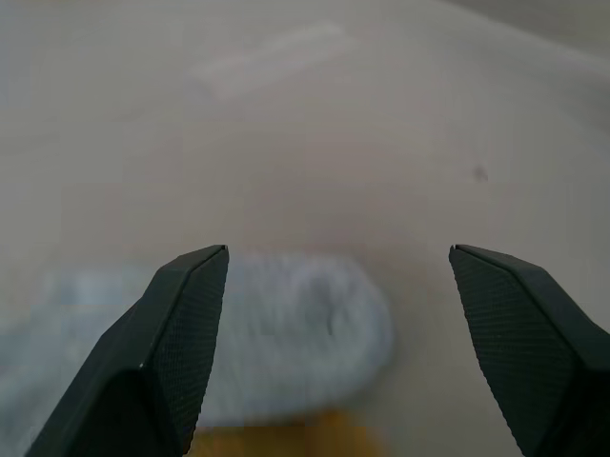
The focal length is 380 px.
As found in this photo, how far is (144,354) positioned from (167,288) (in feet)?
0.050

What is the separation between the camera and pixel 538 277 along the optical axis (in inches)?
2.84

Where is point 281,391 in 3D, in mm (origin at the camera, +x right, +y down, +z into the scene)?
(-8, 59, 135)

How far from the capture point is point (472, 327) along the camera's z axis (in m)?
0.092

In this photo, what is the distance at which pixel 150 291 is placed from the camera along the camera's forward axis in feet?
0.228

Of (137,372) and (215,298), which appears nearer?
(137,372)

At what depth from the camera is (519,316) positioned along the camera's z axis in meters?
0.070

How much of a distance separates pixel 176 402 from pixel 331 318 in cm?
9.5

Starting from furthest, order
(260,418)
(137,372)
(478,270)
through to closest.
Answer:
1. (260,418)
2. (478,270)
3. (137,372)

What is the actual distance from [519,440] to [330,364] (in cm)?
7.8

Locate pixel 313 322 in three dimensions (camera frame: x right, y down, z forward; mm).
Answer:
(3, 38, 153)

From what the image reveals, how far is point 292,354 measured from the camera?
14.4cm

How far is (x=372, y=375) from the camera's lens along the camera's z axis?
14.4 cm

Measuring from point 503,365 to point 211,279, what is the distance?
2.57 inches

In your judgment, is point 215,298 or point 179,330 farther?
point 215,298

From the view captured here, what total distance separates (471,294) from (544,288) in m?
0.024

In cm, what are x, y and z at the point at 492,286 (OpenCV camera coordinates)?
(4.0, 1.2, 8.0)

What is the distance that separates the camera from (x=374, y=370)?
0.145 metres

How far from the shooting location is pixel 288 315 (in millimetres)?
154

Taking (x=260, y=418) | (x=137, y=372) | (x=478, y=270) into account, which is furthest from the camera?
(x=260, y=418)

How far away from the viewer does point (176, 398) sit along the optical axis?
0.065 meters

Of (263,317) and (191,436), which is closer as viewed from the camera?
(191,436)
